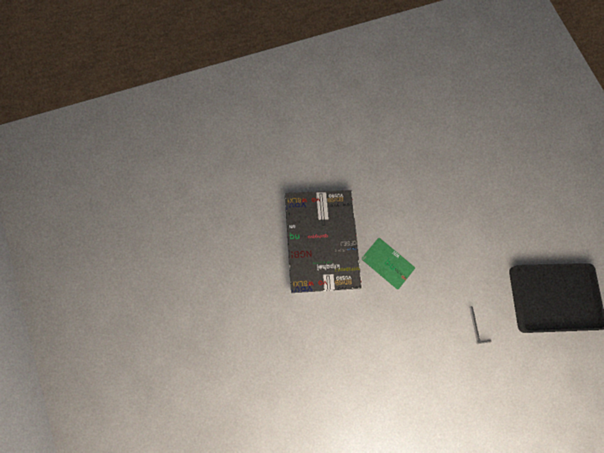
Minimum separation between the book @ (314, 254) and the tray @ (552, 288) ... 28 cm
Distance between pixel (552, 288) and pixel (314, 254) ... 44 cm
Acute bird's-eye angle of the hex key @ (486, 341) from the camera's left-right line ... 83°
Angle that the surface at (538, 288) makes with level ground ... 0°
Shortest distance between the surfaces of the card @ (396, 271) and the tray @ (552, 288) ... 18 cm
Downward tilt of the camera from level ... 75°
